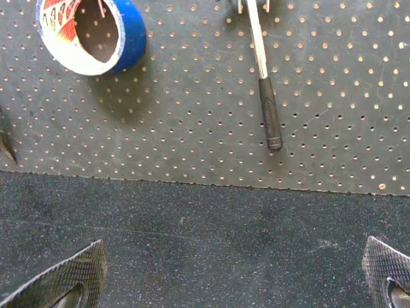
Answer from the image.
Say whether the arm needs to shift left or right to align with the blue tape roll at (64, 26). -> Left
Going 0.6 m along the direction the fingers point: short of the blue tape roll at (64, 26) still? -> No
